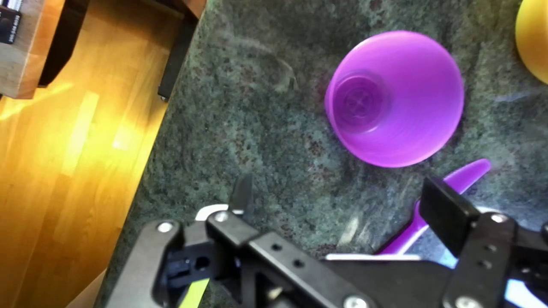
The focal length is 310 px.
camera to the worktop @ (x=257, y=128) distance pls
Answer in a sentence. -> From the lens, the worktop @ (x=257, y=128) is about 0.265 meters away.
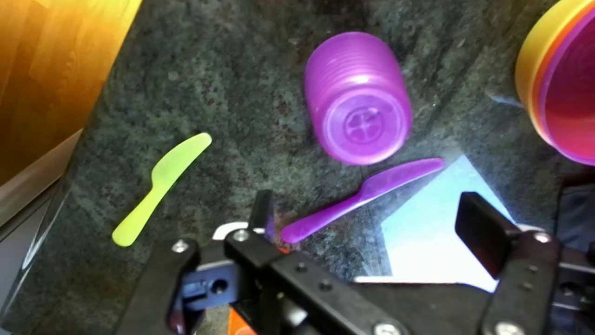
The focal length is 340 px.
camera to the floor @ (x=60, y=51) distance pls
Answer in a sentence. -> From the lens, the floor @ (x=60, y=51) is about 1.204 meters away.
